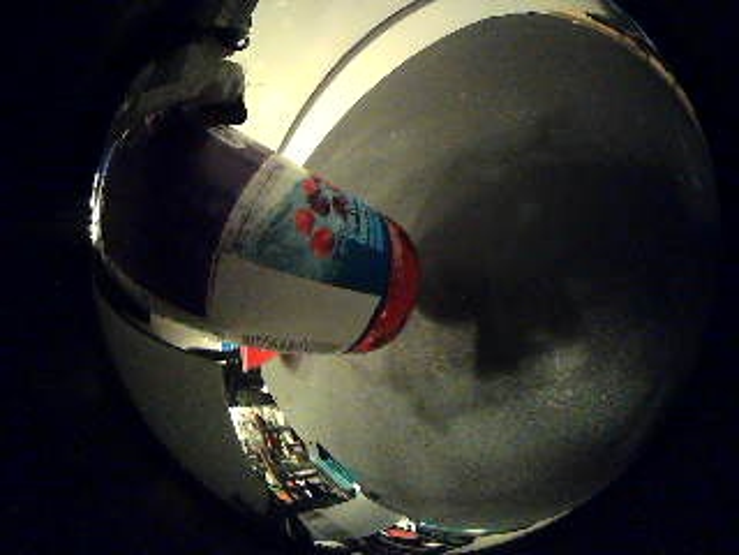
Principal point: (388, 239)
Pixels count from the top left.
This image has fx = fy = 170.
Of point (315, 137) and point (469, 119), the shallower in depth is point (469, 119).
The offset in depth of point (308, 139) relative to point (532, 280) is 0.63m.
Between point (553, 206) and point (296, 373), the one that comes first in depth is point (553, 206).
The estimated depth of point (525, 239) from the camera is 0.08m.
